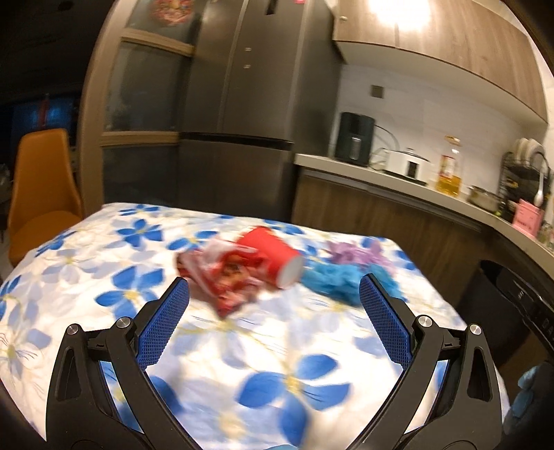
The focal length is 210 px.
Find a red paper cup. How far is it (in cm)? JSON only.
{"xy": [285, 268], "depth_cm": 25.0}
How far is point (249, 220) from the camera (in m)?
0.484
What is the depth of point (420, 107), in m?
0.991
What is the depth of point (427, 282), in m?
0.335
